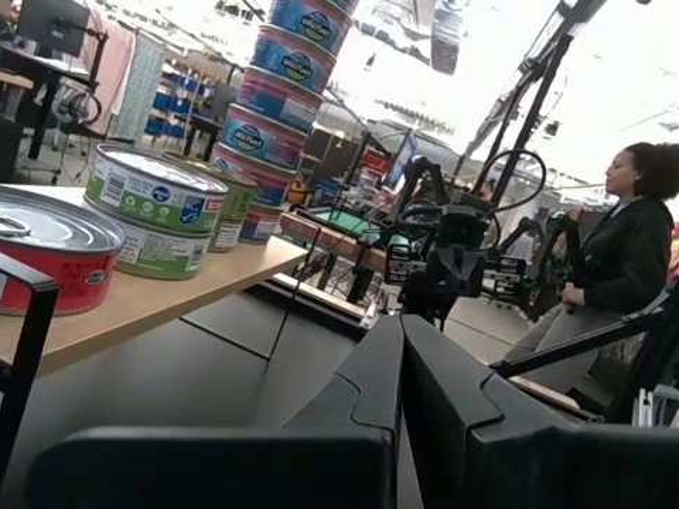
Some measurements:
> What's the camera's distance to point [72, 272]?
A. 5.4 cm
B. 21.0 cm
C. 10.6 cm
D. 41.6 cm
B
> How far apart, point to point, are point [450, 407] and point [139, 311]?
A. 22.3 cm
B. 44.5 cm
A
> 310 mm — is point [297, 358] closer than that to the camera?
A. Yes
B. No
B
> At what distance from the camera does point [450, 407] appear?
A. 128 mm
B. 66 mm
B
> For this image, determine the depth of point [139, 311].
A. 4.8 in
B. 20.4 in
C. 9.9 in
C
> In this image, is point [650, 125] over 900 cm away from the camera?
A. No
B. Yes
A
